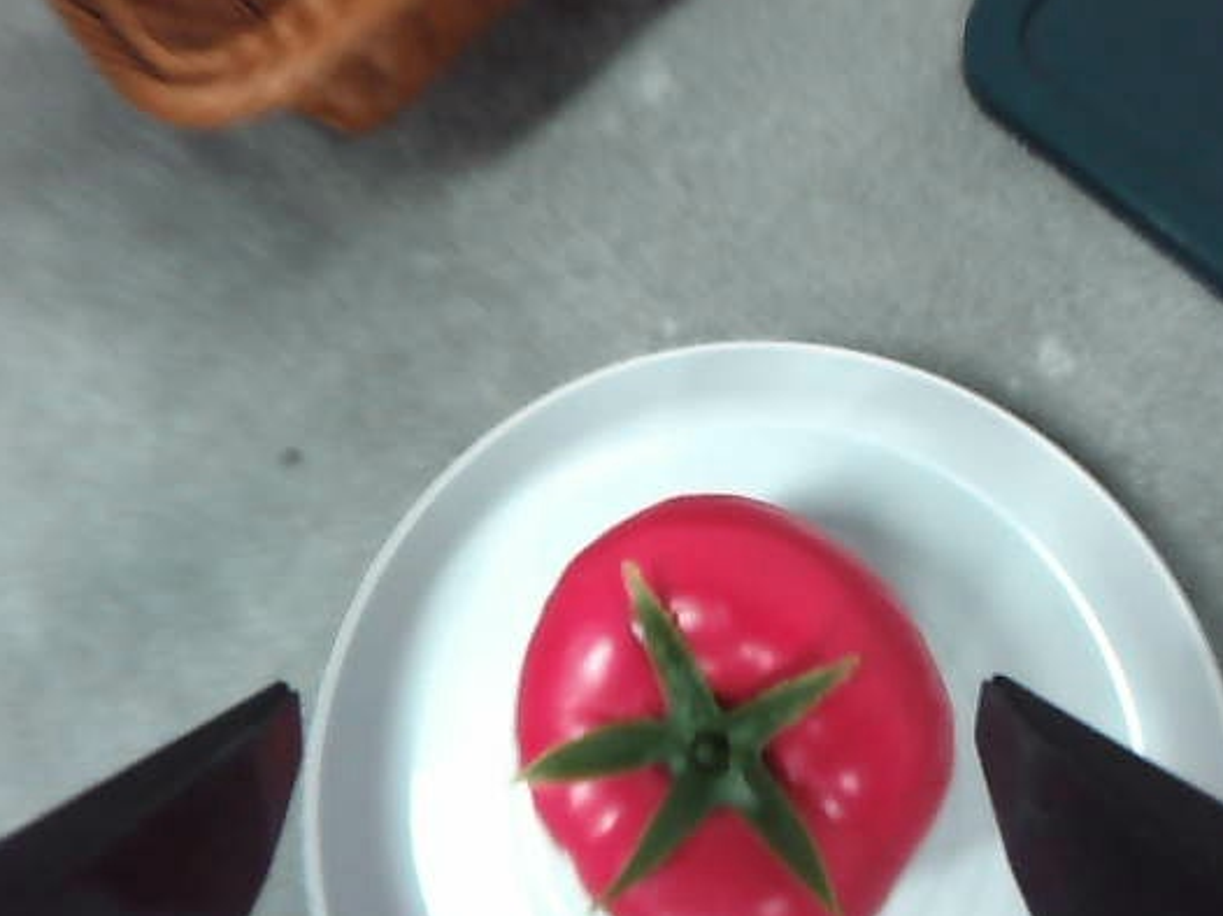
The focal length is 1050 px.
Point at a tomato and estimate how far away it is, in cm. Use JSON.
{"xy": [789, 842], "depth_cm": 15.9}
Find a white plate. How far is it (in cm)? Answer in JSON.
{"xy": [447, 907], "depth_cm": 22.9}
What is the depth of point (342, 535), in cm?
26.5
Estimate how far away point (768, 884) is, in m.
0.163
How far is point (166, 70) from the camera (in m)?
0.236
